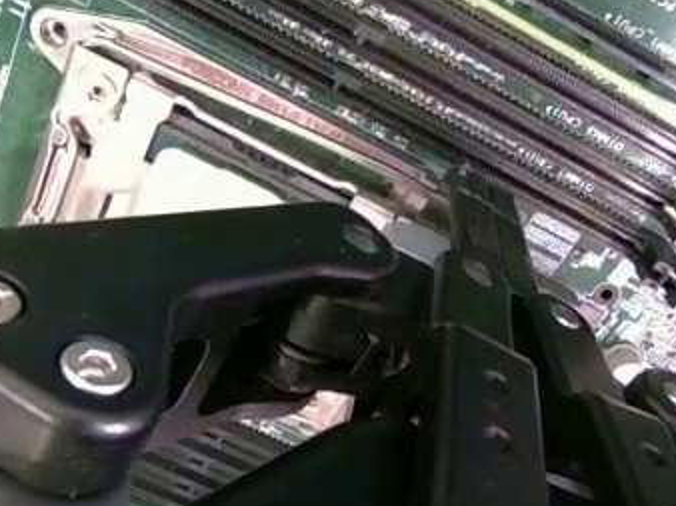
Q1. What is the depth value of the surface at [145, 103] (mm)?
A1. approx. 158 mm

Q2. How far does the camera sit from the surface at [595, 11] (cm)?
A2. approx. 14.3 cm

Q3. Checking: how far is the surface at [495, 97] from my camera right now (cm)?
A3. approx. 15.0 cm

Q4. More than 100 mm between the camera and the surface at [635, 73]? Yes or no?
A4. yes

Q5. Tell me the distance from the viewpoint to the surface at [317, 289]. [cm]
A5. approx. 10.7 cm

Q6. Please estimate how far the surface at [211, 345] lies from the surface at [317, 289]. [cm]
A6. approx. 1.6 cm

